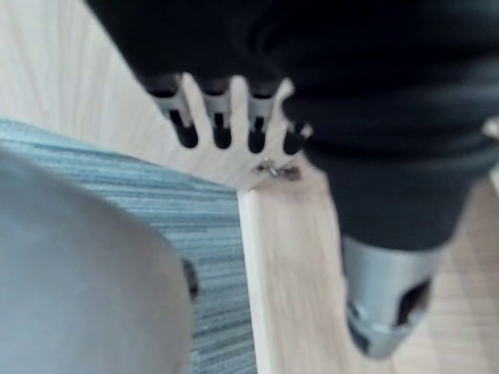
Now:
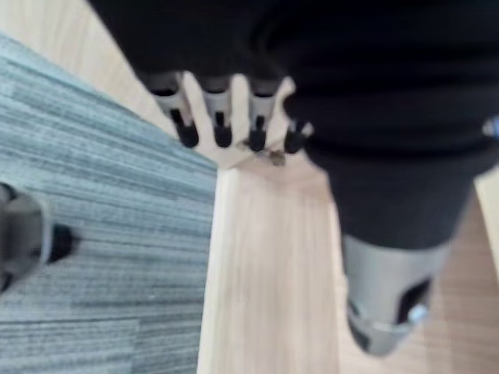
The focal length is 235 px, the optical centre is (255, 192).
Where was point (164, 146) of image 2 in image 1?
[184, 183]
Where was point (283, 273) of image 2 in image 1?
[320, 278]
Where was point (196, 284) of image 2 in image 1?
[241, 306]
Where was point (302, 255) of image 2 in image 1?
[334, 256]
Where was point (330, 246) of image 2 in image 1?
hidden
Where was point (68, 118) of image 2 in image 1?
[97, 182]
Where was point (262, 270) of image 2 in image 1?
[300, 281]
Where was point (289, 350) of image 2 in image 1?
[342, 351]
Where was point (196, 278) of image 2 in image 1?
[241, 300]
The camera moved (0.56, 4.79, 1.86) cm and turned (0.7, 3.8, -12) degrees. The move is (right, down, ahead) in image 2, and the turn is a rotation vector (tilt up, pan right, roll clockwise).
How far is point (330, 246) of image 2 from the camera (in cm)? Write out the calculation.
Same point in image 1: hidden, so can't triangulate
Depth ≈ 65.0 cm
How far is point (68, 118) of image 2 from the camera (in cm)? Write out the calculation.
Same point in image 1: (97, 182)
Lens distortion: small
With the camera's turn undone = (97, 182) rotated by (-0.7, -3.8, 12) degrees = (79, 149)
Disparity in y = 149 - 118 = 31 px
Pixels from centre = 149 - 192 = -43 px
Depth = (focal length × move down - pixels from centre × move ahead) / disparity = (235 × 4.79 - (-43) × 1.86) / 31 = (1125.65 - (-79.98)) / 31 = 1205.63 / 31 = 38.9 cm
